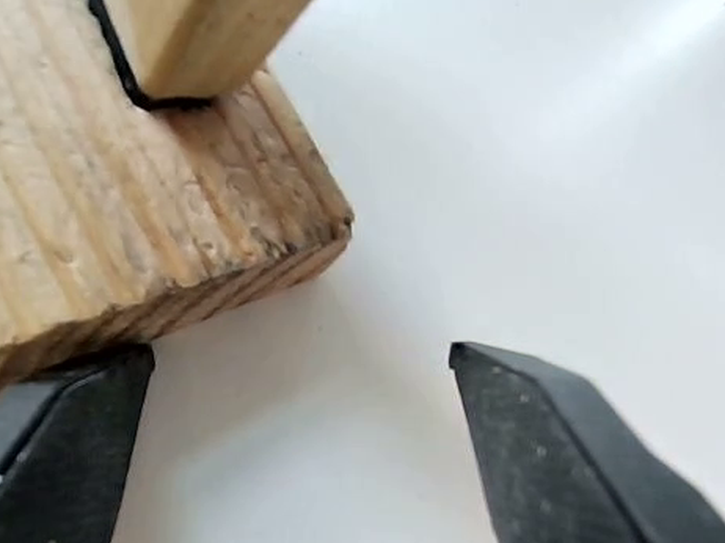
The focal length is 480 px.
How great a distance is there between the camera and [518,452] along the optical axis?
0.073 meters

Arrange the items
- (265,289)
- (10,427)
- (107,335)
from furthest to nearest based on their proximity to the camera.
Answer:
1. (265,289)
2. (107,335)
3. (10,427)

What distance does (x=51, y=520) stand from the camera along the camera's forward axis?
5.7cm

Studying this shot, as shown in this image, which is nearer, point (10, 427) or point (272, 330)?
point (10, 427)

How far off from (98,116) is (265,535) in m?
0.084

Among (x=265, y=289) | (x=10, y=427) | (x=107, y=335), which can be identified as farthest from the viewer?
(x=265, y=289)

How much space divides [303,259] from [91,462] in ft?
0.178

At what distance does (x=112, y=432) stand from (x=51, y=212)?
0.037 metres

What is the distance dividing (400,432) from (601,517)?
5.9 cm

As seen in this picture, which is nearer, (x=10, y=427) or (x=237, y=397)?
(x=10, y=427)

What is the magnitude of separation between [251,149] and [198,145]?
0.011 m

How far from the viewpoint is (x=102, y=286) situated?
7.2cm

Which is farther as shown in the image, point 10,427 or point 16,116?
point 16,116

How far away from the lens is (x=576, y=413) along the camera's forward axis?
66mm

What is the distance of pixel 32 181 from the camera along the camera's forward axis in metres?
0.073

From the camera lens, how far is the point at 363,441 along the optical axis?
10.6 cm

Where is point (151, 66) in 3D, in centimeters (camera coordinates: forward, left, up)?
(8.4, 3.6, 3.5)

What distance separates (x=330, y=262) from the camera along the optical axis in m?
0.113

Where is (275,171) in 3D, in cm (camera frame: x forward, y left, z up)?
(9.7, 1.8, 2.0)

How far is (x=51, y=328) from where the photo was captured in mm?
66

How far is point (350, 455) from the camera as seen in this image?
0.339 feet

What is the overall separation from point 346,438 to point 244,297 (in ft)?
0.129

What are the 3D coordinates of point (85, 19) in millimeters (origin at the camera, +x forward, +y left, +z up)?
(90, 52, 47)
